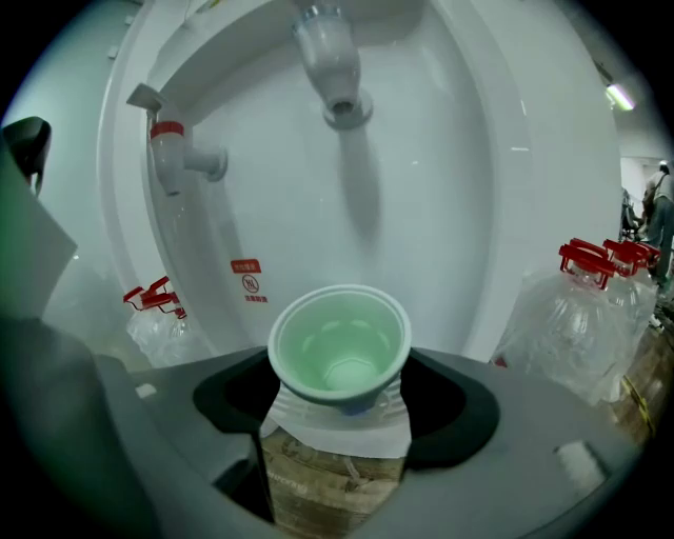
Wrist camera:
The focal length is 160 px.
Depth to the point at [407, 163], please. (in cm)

Close to 8.3 cm.

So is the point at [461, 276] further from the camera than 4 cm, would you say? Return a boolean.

true

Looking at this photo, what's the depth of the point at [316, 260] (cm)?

11.6 cm.

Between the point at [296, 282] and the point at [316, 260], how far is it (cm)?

It comes to 2.7 cm.

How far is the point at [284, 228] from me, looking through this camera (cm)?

It's 11.1 cm away.

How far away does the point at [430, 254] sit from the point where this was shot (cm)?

Around 10.1 cm.

